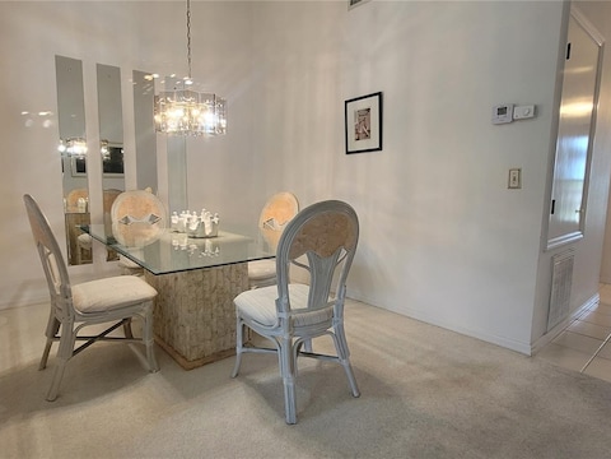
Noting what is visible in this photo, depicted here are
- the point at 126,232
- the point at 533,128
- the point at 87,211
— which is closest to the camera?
the point at 533,128

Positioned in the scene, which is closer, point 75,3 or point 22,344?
point 22,344

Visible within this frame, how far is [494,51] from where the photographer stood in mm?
2460

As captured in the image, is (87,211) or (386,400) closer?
(386,400)

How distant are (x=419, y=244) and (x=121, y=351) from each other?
2291mm

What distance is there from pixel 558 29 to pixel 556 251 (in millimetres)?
1400

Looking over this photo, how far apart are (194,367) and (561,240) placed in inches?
103

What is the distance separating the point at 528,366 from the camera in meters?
2.30

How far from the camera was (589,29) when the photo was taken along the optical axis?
8.48 ft

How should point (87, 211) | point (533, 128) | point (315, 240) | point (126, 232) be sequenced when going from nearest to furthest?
point (315, 240), point (533, 128), point (126, 232), point (87, 211)

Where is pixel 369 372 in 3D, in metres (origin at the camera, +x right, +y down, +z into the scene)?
(0.37, 0.84, 2.18)

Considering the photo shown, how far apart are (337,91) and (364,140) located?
61 centimetres

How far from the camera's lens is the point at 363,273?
3.46 meters

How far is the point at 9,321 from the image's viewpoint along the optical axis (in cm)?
283

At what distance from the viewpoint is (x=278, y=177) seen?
4.34 m

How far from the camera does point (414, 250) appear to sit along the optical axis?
9.95 ft

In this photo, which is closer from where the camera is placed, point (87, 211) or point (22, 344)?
point (22, 344)

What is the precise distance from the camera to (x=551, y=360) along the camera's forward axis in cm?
240

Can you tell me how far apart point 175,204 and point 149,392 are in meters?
2.44

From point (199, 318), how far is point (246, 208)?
249 centimetres

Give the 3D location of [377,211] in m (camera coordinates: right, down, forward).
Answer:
(0.63, -0.16, 3.28)

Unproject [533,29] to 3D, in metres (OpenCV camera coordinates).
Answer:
(1.38, -1.20, 2.28)

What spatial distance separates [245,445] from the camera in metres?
1.56
